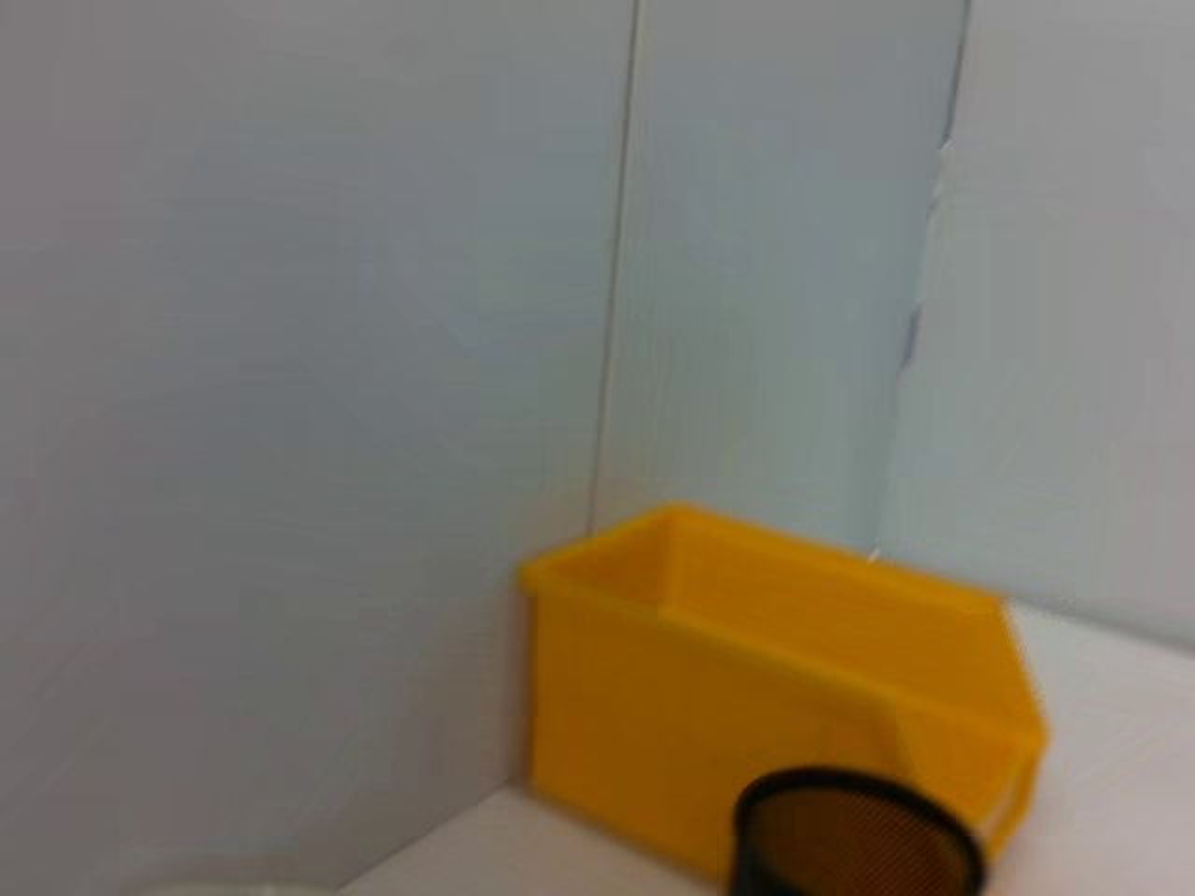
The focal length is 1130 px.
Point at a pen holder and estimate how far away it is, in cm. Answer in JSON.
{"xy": [856, 846], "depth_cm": 41.9}
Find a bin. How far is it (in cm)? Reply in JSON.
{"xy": [785, 689], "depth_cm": 46.6}
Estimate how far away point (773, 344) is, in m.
0.708
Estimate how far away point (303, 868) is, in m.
0.469
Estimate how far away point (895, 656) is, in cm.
57.1
